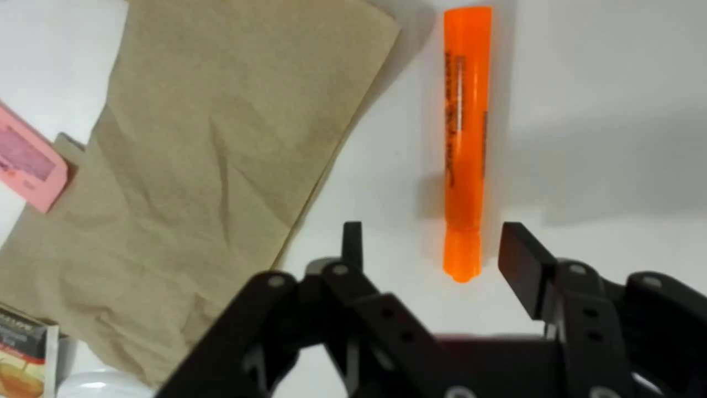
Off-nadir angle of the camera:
20 degrees
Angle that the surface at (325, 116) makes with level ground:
7 degrees
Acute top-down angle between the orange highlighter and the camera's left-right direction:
86 degrees
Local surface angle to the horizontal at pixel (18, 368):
7 degrees
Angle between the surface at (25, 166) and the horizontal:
2 degrees
